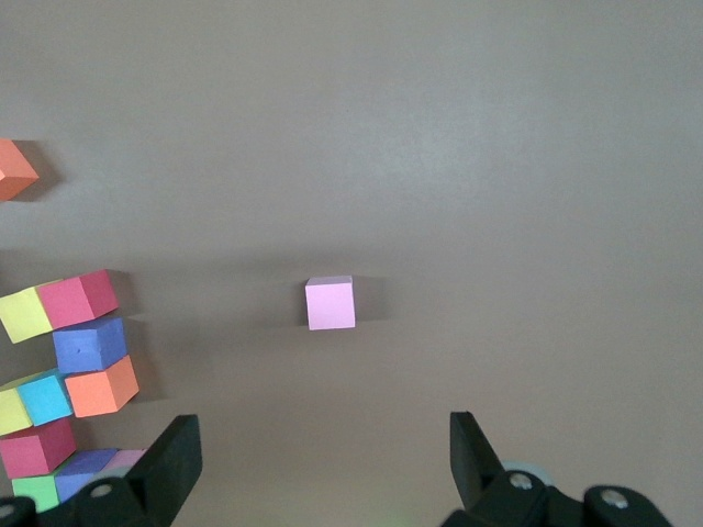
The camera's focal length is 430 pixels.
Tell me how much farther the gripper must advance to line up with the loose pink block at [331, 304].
38.3 centimetres in the pointing direction.
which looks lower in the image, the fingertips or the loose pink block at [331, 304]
In the image, the fingertips appear lower than the loose pink block at [331, 304].
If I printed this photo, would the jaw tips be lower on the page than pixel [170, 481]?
No.
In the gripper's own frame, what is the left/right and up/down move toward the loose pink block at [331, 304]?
Move the gripper 1.5 centimetres left and 3.5 centimetres down.
